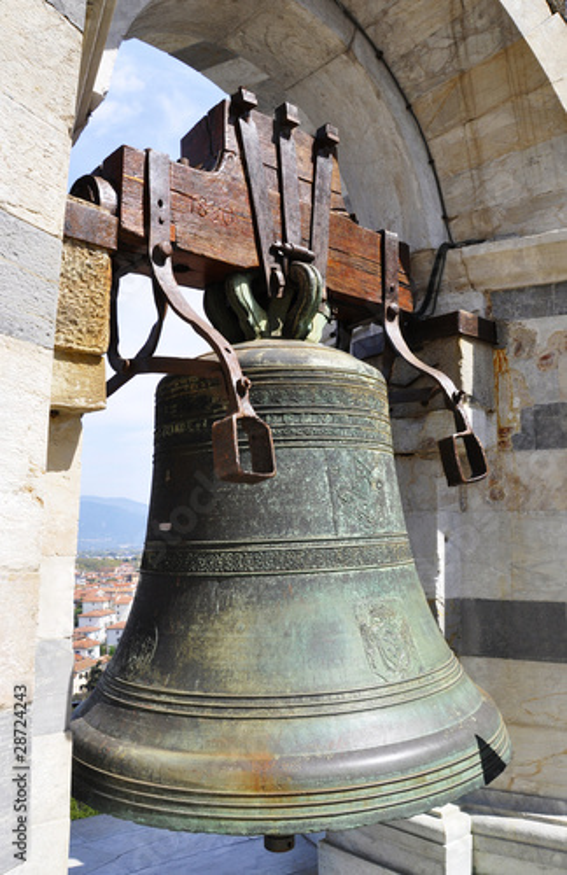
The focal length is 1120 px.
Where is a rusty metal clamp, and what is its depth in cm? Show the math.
Pixel: (207, 331)
Endpoints: (147, 153), (245, 482)
Size in pixels = sqrt((245 - 147)^2 + (482 - 153)^2) = 343 px
Real size: about 87.0 cm
Distance = focal length * real size / size in pixels = 1120 * 87.0 / 343 = 284.1 cm
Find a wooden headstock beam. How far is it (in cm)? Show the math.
Pixel: (230, 214)
Endpoints: (69, 200), (405, 259)
Size in pixels = sqrt((405 - 69)^2 + (259 - 200)^2) = 341 px
Real size: about 101.6 cm
Distance = focal length * real size / size in pixels = 1120 * 101.6 / 341 = 333.7 cm
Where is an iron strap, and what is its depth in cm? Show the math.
Pixel: (438, 375)
Endpoints: (382, 231), (473, 482)
Size in pixels = sqrt((473 - 382)^2 + (482 - 231)^2) = 267 px
Real size: about 82.0 cm
Distance = focal length * real size / size in pixels = 1120 * 82.0 / 267 = 344.0 cm
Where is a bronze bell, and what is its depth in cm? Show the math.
Pixel: (282, 627)
Endpoints: (275, 840), (282, 340)
Size in pixels = sqrt((282 - 275)^2 + (840 - 340)^2) = 500 px
Real size: about 128.7 cm
Distance = focal length * real size / size in pixels = 1120 * 128.7 / 500 = 288.3 cm
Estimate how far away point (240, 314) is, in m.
3.324
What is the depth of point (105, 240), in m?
3.038
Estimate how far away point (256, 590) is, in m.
2.891
